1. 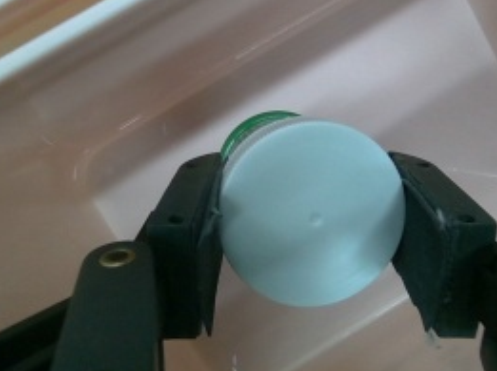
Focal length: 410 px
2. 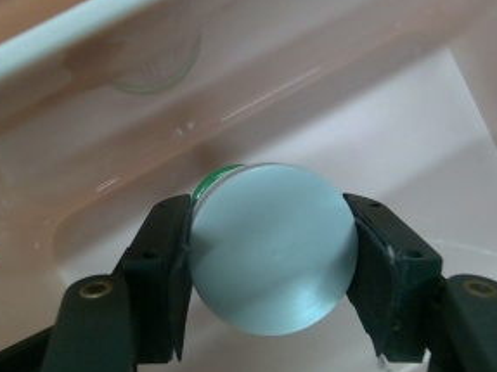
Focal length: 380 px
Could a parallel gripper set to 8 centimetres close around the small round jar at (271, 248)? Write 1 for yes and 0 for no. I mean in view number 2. 1
